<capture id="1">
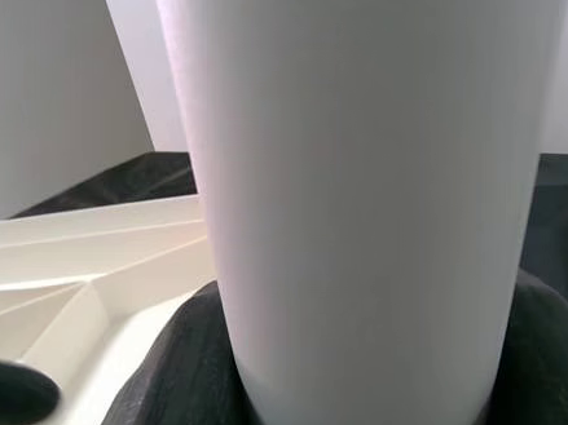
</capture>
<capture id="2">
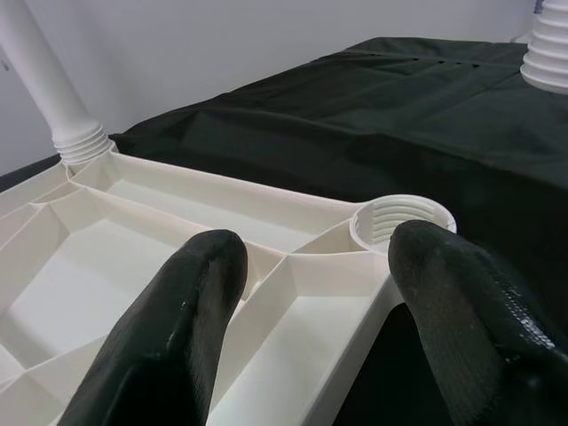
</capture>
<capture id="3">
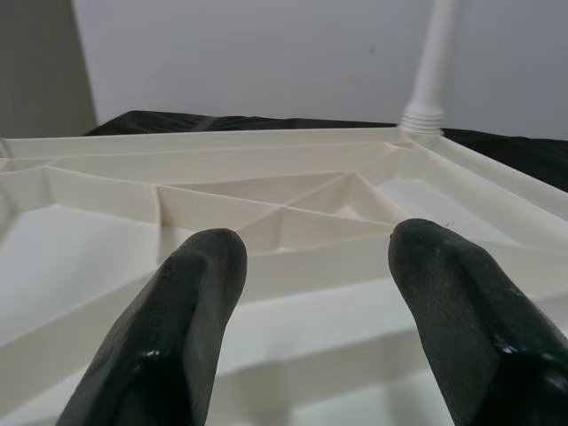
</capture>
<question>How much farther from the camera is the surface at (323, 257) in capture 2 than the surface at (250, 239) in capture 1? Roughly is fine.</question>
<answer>5 inches.</answer>
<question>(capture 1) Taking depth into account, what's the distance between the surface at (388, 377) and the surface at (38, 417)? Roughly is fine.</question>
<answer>7 inches.</answer>
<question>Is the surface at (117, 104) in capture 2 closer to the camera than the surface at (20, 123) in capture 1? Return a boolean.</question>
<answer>True</answer>
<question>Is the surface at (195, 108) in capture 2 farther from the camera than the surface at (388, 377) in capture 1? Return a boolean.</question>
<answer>True</answer>
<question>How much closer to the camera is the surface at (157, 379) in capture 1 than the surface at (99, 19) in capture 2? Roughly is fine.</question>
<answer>15 inches.</answer>
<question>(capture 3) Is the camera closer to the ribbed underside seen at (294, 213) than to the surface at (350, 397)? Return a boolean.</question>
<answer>False</answer>
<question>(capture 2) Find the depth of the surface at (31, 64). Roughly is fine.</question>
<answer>13 inches.</answer>
